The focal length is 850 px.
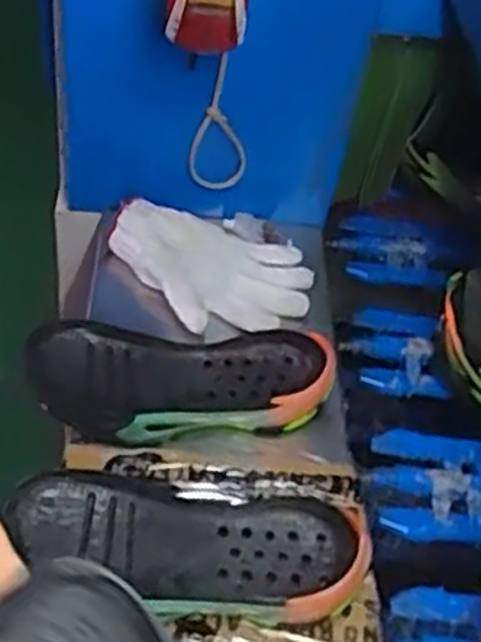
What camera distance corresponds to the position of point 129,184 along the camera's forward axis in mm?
881

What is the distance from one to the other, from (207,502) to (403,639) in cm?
17.4

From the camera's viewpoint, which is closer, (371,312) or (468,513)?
(468,513)

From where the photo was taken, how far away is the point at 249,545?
0.661 meters

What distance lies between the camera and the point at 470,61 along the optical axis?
782 millimetres

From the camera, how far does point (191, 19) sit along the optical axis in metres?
0.645

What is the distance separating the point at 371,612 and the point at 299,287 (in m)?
0.295

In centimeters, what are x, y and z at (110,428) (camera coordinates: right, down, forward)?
(-10.6, 8.4, 70.9)

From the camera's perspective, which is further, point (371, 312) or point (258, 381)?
point (371, 312)

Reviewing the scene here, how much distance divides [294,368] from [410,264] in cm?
23.4

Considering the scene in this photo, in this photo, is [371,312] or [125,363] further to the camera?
[371,312]

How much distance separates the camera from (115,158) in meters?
0.866

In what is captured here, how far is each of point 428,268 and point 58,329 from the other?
1.344ft

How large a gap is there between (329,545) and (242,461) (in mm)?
100

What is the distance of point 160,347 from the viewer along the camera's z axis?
30.07 inches

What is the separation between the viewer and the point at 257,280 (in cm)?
82.9

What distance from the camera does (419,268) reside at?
926mm

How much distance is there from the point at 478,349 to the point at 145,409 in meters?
0.292

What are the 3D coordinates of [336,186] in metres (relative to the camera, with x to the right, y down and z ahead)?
(0.101, -0.142, 0.888)

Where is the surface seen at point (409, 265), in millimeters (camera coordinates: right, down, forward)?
(180, -62, 928)

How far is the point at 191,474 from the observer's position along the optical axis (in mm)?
717
